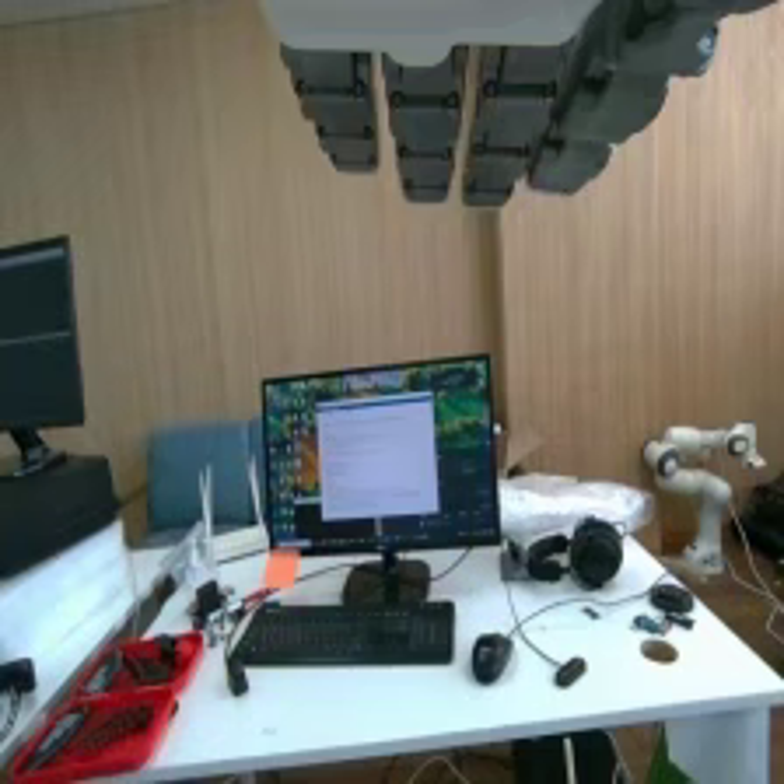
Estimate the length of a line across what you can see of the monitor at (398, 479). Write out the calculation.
Actual span ≈ 53.0 cm
Opposite edges: (266, 488), (493, 474)
Apparent span = √((493 − 266)² + (488 − 474)²) = 227 px
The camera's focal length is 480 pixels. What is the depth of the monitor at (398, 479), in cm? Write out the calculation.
Distance = focal length × actual span ÷ apparent span = 480 × 53.0 ÷ 227 = 112.1 cm
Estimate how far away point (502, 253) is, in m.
2.52
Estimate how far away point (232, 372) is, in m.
2.77
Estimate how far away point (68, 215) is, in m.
2.71
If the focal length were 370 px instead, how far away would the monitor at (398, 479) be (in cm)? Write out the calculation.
Distance = focal length × actual span ÷ apparent span = 370 × 53.0 ÷ 227 = 86.4 cm
